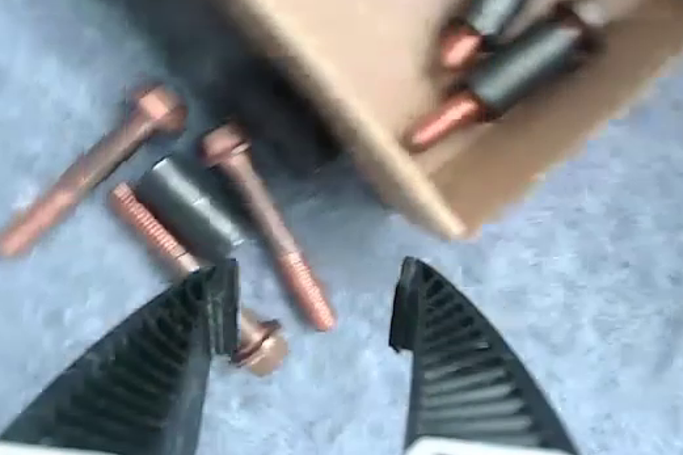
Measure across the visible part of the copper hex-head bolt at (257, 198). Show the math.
True size ≈ 7.3 cm
Endpoints: (214, 131), (335, 318)
Apparent size = √((335 − 214)² + (318 − 131)²) = 223 px
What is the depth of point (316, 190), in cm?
19.4
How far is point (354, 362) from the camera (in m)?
0.199
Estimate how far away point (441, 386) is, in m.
0.088
